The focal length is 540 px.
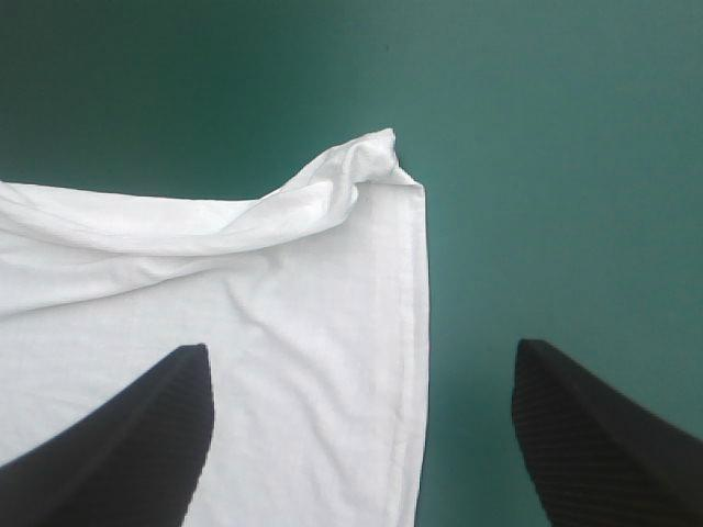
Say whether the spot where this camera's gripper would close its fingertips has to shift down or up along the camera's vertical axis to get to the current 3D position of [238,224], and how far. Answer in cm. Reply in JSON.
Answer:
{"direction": "up", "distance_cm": 4.2}

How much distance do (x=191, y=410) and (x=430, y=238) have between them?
0.276 metres

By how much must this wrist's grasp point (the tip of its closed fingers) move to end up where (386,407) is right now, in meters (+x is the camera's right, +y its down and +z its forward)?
(0.021, 0.076, 0.223)

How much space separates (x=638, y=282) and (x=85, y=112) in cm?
43.3

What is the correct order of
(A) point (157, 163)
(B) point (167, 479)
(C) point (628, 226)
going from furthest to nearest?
1. (A) point (157, 163)
2. (C) point (628, 226)
3. (B) point (167, 479)

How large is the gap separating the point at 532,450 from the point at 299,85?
0.356 meters

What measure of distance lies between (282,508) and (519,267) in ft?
0.699

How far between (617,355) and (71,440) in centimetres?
32.1

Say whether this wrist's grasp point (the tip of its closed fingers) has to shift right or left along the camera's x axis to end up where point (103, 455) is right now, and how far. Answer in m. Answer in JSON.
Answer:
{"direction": "left", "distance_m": 0.036}

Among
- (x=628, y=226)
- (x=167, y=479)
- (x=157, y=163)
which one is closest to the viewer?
(x=167, y=479)

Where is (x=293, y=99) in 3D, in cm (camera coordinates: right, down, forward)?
(-4.3, -10.6, 41.7)

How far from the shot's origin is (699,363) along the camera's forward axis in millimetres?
318

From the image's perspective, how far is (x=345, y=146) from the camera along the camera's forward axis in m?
0.363

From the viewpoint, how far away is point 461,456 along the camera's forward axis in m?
0.332

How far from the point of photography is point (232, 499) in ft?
1.142

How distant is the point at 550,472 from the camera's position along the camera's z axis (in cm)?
10.2

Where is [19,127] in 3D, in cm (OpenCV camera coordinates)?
(-27.9, -9.3, 46.2)

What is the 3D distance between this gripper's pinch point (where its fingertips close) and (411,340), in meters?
0.237

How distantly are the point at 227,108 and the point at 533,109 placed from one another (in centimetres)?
22.8

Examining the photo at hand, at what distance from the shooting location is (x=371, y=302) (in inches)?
14.36

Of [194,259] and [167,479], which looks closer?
[167,479]

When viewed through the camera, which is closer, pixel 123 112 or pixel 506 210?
pixel 506 210

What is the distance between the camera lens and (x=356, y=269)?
37.3 cm

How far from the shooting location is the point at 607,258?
34.2 cm

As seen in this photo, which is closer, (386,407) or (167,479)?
(167,479)

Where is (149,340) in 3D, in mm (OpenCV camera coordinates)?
(-143, 74, 389)

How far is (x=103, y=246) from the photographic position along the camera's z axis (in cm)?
40.2
